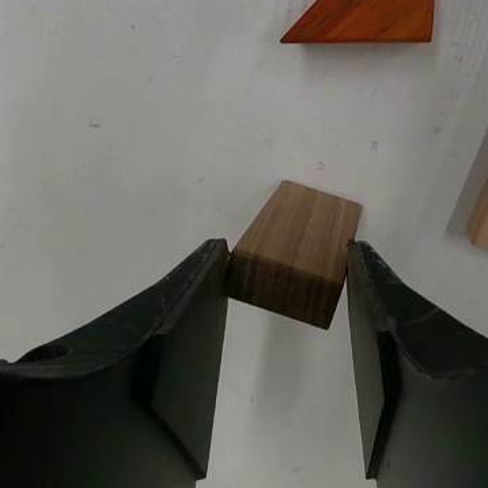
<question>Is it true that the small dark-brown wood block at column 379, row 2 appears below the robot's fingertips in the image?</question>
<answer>no</answer>
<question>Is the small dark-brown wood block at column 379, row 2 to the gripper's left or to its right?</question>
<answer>right</answer>
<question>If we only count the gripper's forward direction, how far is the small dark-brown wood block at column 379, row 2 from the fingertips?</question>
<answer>0.046 m</answer>
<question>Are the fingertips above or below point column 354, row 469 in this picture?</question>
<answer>above</answer>
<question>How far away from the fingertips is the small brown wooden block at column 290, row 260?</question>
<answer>0.014 m</answer>
